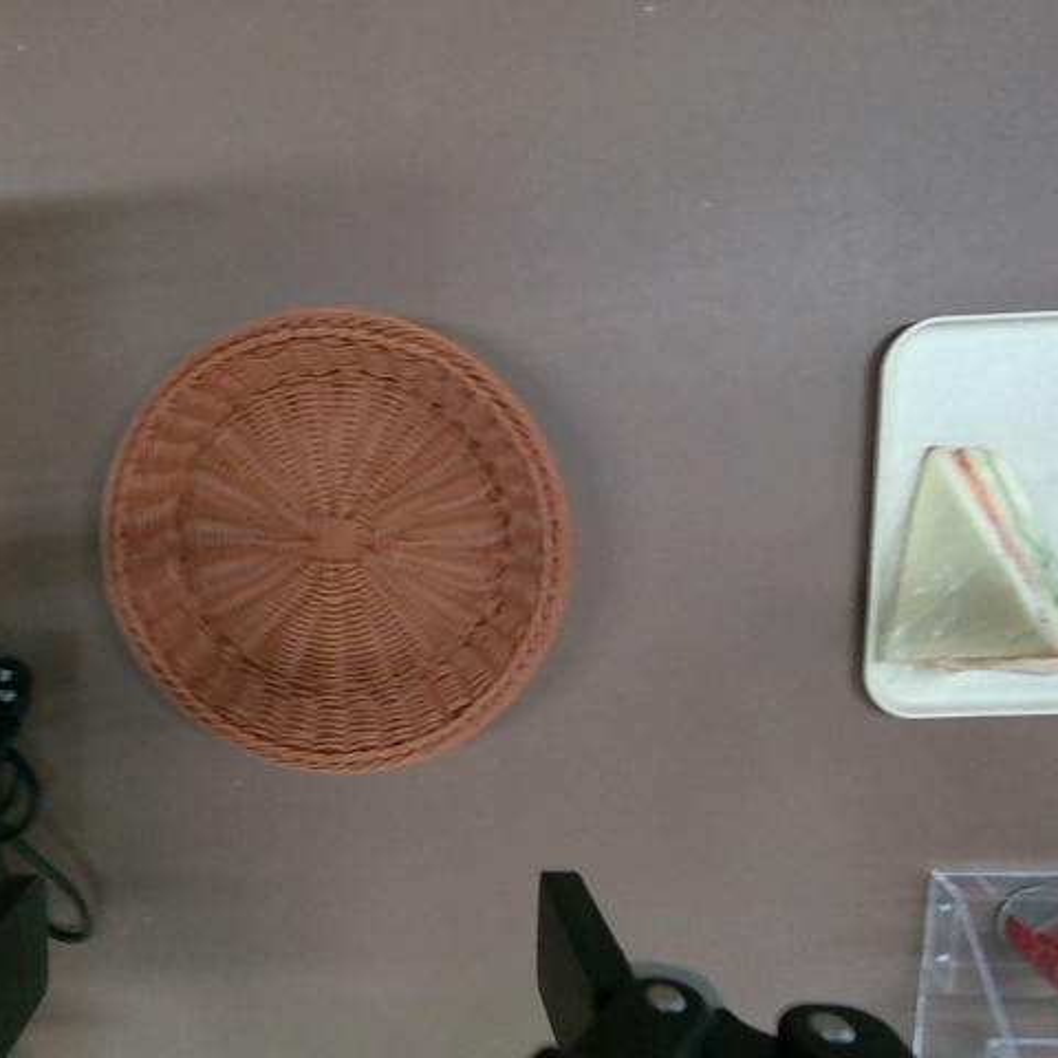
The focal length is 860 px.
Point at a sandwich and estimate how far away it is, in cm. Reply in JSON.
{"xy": [981, 565], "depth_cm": 55.5}
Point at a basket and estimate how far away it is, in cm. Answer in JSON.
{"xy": [333, 541], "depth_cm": 57.3}
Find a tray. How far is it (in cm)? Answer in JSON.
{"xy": [900, 682], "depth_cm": 57.3}
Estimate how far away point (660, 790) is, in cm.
60.2
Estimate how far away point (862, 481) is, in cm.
55.6
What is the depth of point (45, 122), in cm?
54.6
